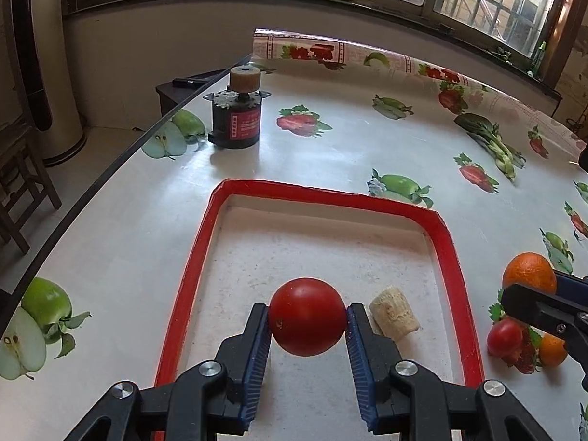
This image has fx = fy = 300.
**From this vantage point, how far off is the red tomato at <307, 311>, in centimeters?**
10.7

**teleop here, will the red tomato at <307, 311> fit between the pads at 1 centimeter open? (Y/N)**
N

